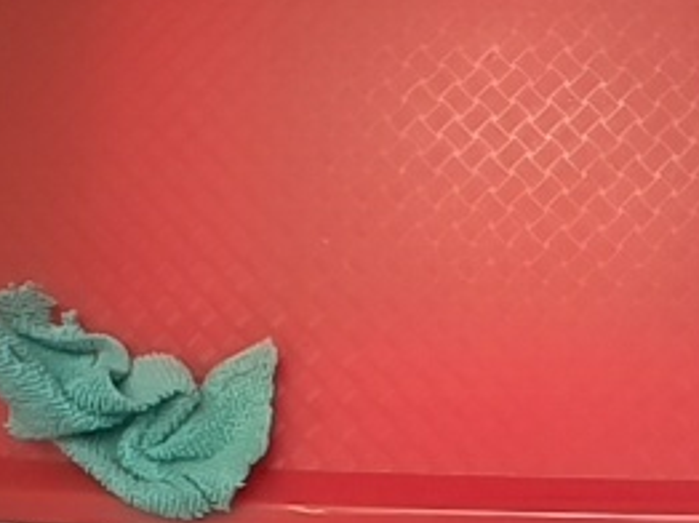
| sensor-to-tray at column 473, row 473 distance (cm) | 27.9 |
| the point at column 550, row 465 distance from lens (cm) | 27.6 |
| estimated depth of the point at column 649, row 468 (cm) | 27.2 |
| camera-to-point at column 140, row 190 distance (cm) | 30.4 |
| direct distance the point at column 449, row 326–the tray at column 473, row 473 (cm) | 4.8 |
| the point at column 449, row 326 distance to camera (cm) | 28.5 |
